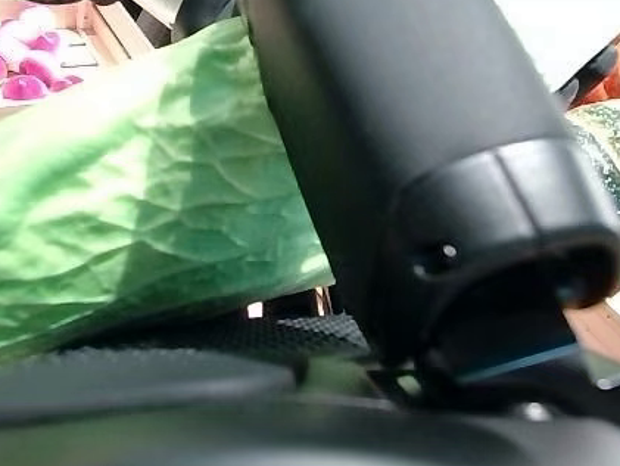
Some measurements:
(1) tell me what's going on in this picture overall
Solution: a big, wrinkled, leaf-like green thing fills much of the left side, with chunky black equipment in front of it on the right and along the bottom. behind it there's some pink and white produce in the top left corner, and a speckled green thing peeks in at the right edge. it's brightly lit, and parts of it are blurry.
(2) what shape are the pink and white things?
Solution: roundish, like little balls
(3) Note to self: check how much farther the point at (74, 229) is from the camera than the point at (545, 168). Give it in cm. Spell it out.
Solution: Three centimetres.
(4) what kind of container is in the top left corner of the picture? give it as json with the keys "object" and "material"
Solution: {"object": "crate", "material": "wood"}
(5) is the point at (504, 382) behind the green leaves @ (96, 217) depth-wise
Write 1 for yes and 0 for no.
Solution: 0
